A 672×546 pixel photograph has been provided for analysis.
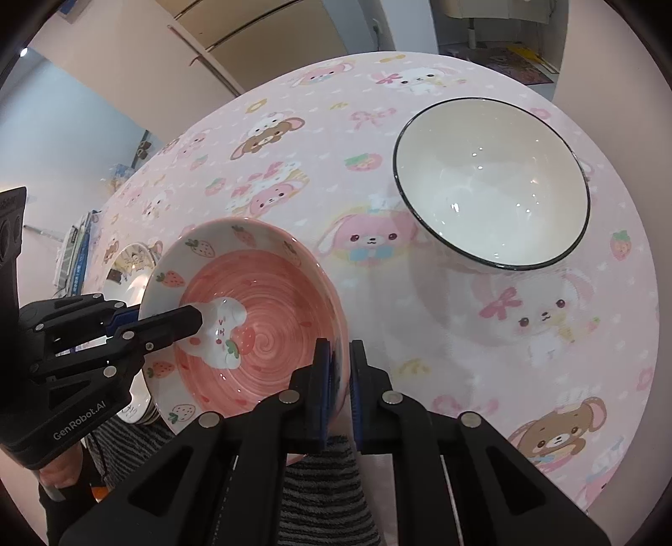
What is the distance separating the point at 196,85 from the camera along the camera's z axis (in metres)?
1.03

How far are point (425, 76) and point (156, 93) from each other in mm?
1760

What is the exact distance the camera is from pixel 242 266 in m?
0.14

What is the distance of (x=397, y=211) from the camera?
7.22 inches

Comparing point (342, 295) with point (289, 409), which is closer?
point (289, 409)

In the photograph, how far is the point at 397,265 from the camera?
0.569ft

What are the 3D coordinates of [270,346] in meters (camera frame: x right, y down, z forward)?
(-0.039, 0.040, 0.150)

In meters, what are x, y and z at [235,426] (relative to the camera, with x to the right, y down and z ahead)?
(-0.031, 0.046, 0.067)

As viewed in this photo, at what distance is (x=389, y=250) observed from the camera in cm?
17.8

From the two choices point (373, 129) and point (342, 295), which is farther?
point (373, 129)

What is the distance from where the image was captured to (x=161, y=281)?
0.401 feet

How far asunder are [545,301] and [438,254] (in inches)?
3.35

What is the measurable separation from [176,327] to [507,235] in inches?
8.67

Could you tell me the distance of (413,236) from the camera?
0.17 m

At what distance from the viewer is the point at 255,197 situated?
238 millimetres

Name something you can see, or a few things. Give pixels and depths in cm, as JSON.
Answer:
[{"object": "white cartoon plate", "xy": [126, 269], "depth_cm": 24.9}, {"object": "striped cloth", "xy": [328, 483], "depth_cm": 12.3}, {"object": "pink cartoon tablecloth", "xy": [504, 336], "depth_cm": 13.6}, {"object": "pink strawberry bowl", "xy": [261, 311], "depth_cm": 15.3}]

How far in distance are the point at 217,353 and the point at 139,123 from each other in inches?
81.30

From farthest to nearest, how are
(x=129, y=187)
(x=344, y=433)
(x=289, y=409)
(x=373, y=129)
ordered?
(x=129, y=187), (x=373, y=129), (x=344, y=433), (x=289, y=409)
